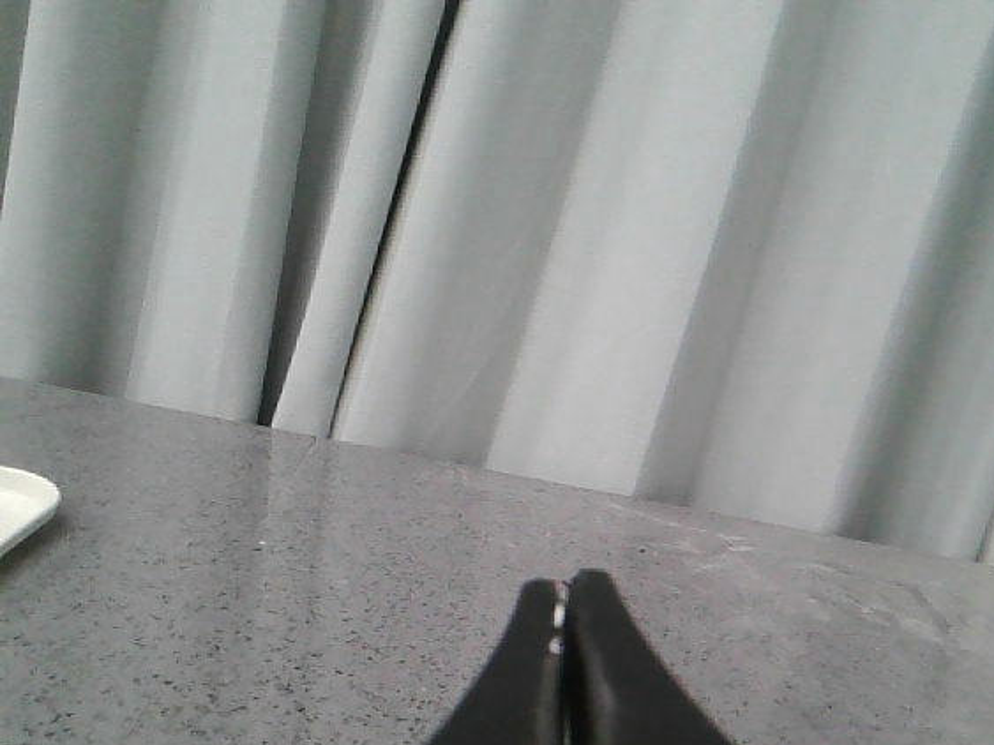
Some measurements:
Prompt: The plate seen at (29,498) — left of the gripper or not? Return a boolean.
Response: true

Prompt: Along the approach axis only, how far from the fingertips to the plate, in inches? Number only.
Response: 10.7

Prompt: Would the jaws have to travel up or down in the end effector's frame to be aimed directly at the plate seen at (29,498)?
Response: down

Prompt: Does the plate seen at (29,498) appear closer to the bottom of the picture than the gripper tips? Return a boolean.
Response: false

